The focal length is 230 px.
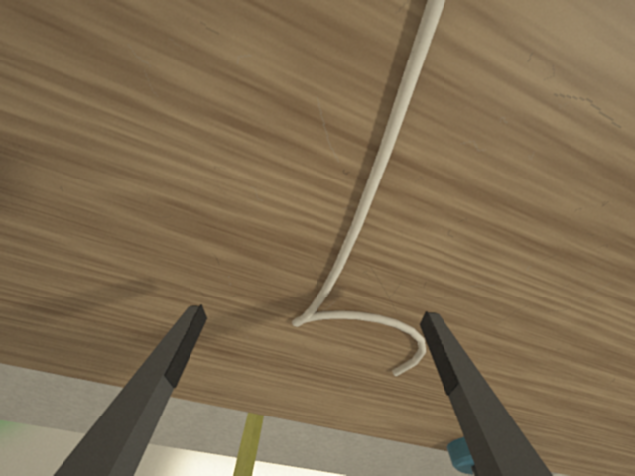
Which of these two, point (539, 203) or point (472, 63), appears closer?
point (472, 63)

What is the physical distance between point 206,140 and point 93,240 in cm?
10.1

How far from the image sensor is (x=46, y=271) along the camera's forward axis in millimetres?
154

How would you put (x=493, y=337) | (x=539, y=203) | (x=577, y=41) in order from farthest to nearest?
(x=493, y=337), (x=539, y=203), (x=577, y=41)

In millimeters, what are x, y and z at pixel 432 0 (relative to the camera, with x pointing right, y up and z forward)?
(36, 74, 73)

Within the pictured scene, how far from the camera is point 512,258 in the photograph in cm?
13.3

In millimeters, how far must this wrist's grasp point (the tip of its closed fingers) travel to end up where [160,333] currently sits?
151

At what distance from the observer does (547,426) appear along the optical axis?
0.262 meters

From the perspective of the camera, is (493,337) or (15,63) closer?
(15,63)

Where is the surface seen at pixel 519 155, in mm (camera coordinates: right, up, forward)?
(88, 36, 102)

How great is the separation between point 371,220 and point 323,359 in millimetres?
141

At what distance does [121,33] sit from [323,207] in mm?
101

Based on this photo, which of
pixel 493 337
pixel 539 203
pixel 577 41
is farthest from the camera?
pixel 493 337

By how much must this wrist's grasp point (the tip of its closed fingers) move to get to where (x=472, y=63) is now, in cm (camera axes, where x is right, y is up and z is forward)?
(5.8, 10.2, -3.1)

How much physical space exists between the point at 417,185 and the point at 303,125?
60 millimetres

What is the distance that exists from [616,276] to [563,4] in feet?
0.496

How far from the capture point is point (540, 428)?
26.6 cm

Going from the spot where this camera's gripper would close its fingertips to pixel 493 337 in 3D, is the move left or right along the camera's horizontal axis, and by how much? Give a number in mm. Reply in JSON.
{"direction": "right", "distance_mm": 134}

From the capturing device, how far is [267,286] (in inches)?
6.05

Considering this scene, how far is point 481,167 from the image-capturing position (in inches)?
4.14

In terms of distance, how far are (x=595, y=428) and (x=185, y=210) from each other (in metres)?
0.465

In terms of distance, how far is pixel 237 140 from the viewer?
103mm

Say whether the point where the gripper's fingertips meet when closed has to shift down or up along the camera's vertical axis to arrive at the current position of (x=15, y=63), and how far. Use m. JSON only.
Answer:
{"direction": "up", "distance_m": 0.106}

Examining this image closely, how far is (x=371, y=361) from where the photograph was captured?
0.200 metres

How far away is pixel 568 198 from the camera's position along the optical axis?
11.2 centimetres

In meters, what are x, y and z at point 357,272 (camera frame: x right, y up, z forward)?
(0.025, -0.021, 0.144)

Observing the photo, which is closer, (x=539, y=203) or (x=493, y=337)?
(x=539, y=203)
